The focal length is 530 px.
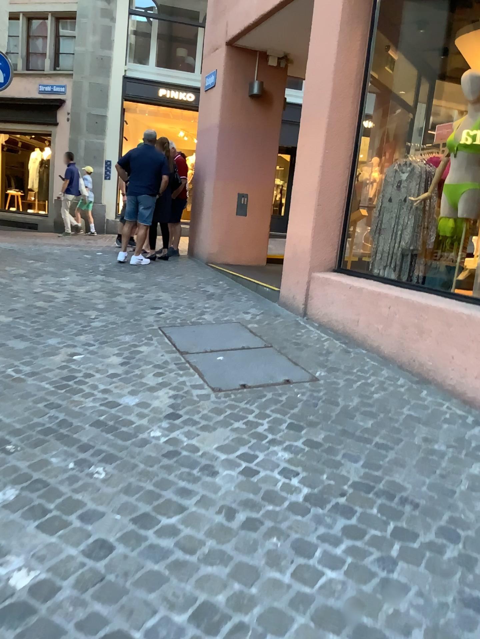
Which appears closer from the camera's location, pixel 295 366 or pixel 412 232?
pixel 295 366

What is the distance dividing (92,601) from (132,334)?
106 inches

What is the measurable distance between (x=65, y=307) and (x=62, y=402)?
213 cm

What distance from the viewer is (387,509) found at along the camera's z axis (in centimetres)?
204

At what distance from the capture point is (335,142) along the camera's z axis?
4.62 meters

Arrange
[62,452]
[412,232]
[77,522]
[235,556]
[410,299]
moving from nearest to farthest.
[235,556], [77,522], [62,452], [410,299], [412,232]

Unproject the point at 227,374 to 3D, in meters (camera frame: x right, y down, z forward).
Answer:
(-0.07, 0.39, 3.36)

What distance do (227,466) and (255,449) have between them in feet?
0.70

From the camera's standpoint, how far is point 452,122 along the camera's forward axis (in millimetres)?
3863

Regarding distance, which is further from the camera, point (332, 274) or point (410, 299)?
point (332, 274)

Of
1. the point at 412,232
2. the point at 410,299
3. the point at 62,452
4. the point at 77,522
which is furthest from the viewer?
the point at 412,232

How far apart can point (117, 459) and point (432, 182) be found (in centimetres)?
334

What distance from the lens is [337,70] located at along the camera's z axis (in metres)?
4.48

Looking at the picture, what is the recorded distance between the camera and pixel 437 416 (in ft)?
9.52

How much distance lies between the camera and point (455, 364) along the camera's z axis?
3191 mm

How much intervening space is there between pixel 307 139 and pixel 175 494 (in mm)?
3524

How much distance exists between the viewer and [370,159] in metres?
4.76

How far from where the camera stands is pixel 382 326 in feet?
12.6

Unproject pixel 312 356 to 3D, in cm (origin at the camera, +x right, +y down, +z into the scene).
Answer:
(53, 32, 381)

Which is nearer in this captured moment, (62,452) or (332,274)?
(62,452)

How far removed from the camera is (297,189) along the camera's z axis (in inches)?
189

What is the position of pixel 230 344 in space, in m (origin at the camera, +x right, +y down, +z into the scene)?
(-0.07, 0.24, 3.96)

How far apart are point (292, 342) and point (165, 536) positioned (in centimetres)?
246
